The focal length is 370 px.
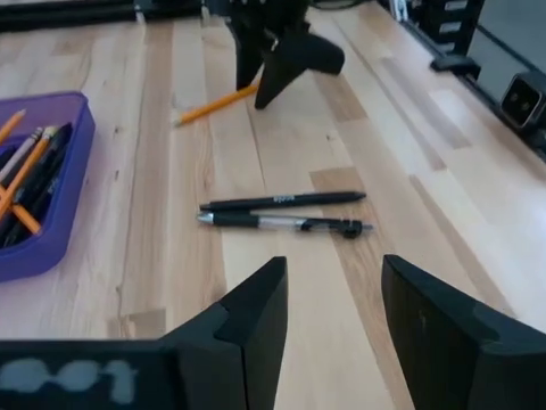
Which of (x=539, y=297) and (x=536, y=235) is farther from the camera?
(x=536, y=235)

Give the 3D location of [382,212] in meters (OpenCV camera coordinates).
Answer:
(0.096, 0.006, 0.315)

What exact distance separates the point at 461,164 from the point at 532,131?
9.4 cm

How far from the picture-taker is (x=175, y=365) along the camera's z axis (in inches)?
1.43

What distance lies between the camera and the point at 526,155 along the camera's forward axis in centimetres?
35.4

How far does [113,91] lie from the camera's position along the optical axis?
0.482m

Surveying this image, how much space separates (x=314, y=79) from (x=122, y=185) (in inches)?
10.70

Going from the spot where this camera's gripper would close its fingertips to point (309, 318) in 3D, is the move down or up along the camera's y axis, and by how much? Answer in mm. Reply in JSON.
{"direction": "down", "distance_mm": 58}

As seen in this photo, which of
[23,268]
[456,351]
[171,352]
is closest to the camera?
[171,352]

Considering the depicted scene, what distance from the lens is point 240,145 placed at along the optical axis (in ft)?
1.285

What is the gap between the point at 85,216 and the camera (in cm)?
33.3

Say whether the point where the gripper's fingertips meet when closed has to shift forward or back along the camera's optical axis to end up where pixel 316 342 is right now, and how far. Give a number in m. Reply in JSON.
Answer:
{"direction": "forward", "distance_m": 0.133}

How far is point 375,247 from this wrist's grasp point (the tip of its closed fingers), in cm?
19.2

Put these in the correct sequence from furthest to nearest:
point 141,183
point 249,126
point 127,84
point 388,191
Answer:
1. point 127,84
2. point 249,126
3. point 141,183
4. point 388,191

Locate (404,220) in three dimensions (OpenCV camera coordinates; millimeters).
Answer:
(113, 13, 307)

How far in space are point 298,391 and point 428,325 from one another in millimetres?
172

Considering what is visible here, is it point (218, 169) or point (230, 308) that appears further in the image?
point (218, 169)

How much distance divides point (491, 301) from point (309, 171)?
19.1cm

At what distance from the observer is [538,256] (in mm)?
272

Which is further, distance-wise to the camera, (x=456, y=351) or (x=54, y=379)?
(x=456, y=351)

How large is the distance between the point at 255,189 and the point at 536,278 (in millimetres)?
241

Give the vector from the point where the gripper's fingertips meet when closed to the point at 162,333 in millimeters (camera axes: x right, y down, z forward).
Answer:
(-94, 66, 145)

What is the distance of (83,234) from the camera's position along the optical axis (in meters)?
0.319

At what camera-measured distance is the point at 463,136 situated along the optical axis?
1.252 feet

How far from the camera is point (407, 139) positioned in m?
0.382

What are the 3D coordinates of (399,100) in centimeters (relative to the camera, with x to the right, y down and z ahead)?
(15.3, -12.6, 43.3)

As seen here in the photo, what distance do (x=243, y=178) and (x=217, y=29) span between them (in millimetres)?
361
